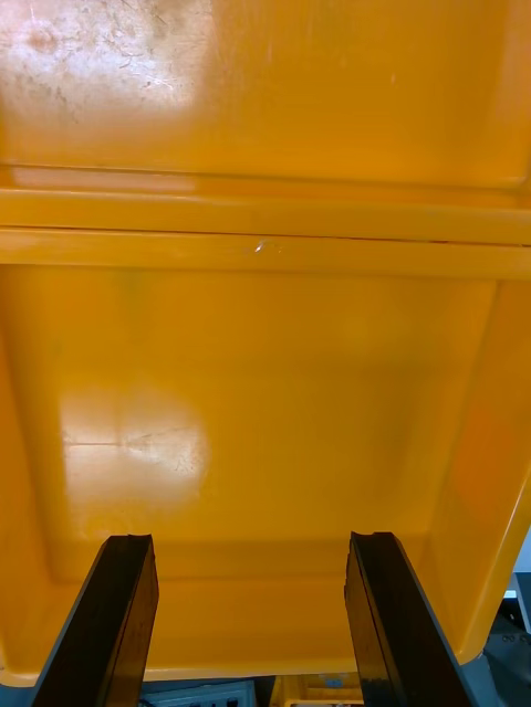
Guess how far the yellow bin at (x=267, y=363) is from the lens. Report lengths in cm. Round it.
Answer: 28cm from the camera.
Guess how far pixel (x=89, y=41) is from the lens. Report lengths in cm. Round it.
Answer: 20cm from the camera.
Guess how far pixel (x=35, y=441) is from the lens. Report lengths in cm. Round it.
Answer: 29cm from the camera.
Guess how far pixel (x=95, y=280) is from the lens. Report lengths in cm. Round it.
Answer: 25cm from the camera.
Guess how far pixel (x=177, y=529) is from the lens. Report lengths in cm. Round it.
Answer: 33cm from the camera.
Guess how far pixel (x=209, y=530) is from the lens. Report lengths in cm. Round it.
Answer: 33cm from the camera.
